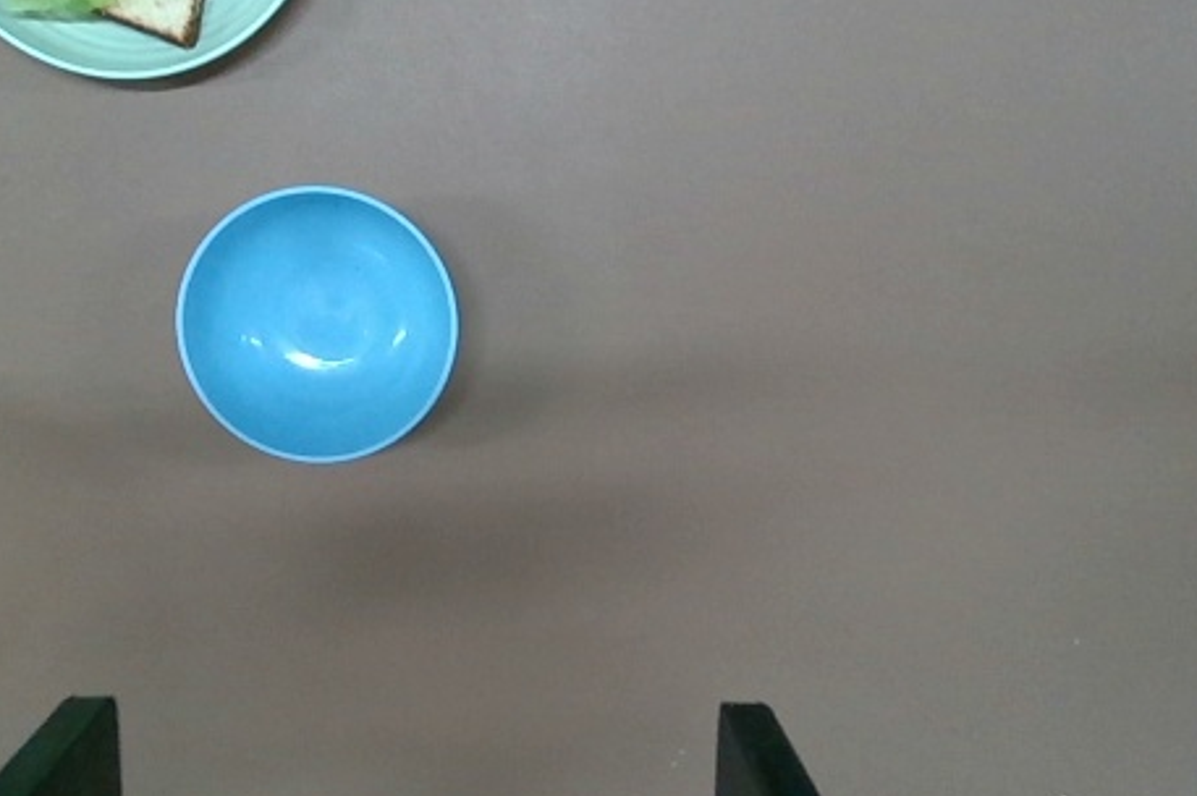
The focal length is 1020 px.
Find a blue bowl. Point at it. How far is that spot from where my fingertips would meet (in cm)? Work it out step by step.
Where the fingertips would meet: at (423, 725), depth ≈ 16.4 cm
Blue bowl: at (313, 302), depth ≈ 52.3 cm
Ahead = object depth - fingertip depth = 52.3 - 16.4 = 35.9 cm
Right of the fingertips ≈ -7.9 cm
Down from the fingertips ≈ -8.2 cm
Distance = √(ahead² + right² + down²) = √(35.9² + (-7.9)² + (-8.2)²) = 37.7 cm
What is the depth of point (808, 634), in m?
0.57
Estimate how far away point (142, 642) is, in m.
0.57
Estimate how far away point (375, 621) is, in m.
0.57
